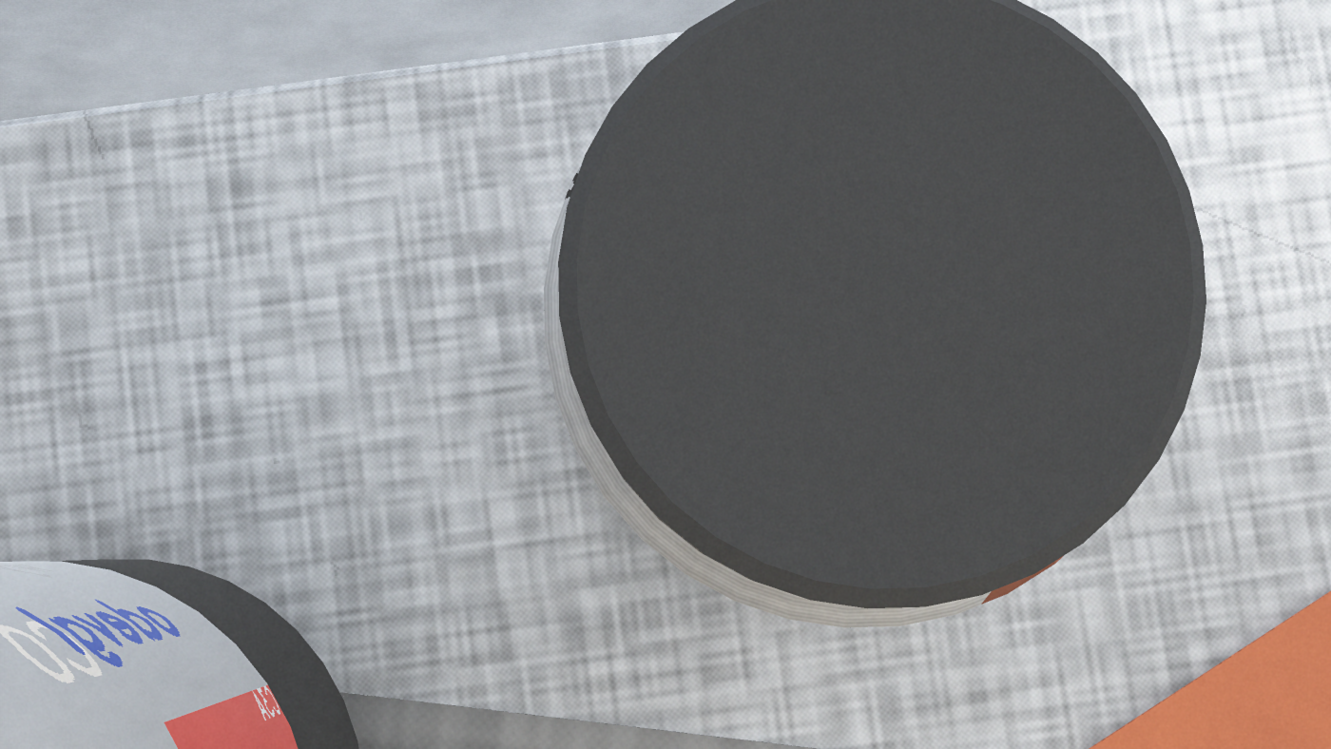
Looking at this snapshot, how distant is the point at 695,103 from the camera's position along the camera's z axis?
155 millimetres

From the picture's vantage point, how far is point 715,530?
0.494 ft

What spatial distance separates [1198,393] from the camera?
0.28 meters

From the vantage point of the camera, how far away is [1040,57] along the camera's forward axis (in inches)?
6.14

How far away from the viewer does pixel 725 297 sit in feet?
0.50

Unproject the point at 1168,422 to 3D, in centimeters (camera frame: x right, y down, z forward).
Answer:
(5.0, 0.5, 15.3)

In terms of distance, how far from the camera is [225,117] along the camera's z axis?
0.940 feet

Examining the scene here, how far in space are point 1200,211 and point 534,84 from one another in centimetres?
12.7

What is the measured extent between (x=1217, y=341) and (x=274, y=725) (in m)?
0.18

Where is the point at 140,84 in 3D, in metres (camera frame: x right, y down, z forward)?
(-0.208, -0.115, 0.605)

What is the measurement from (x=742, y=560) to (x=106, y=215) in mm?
180

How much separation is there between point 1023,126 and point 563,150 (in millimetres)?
143

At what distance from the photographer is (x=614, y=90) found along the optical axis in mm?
287

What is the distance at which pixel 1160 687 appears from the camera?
27.5 centimetres

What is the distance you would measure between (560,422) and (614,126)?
0.426 ft

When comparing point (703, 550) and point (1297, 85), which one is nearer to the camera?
point (703, 550)

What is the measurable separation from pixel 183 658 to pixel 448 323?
3.58 inches

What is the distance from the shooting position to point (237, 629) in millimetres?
244

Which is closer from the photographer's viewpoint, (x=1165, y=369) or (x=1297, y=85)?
(x=1165, y=369)

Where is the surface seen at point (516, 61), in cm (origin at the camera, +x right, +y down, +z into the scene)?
(-2.8, -5.9, 28.8)

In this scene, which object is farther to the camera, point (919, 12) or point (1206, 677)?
point (1206, 677)
